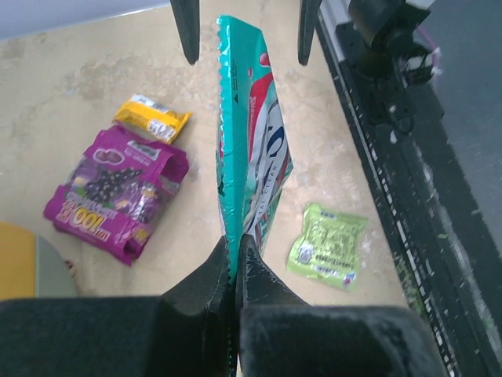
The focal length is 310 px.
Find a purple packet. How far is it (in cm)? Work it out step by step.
Pixel: (110, 203)
Edges: (86, 241), (145, 140)
Apparent size = √((145 − 86)² + (241 − 140)²) = 117 px
Actual size ≈ 16.1 cm
Distance from the camera = focal length × actual size / apparent size = 310 × 16.1 / 117 = 42.7 cm
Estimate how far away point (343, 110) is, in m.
0.48
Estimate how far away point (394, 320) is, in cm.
3.2
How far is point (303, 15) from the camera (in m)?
0.15
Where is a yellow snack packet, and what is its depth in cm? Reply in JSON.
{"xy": [142, 113], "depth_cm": 47.3}
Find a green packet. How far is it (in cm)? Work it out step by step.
Pixel: (323, 254)
Edges: (318, 279), (340, 213)
Apparent size = √((340 − 318)² + (279 − 213)²) = 70 px
Actual size ≈ 9.5 cm
Distance from the camera = focal length × actual size / apparent size = 310 × 9.5 / 70 = 42.1 cm
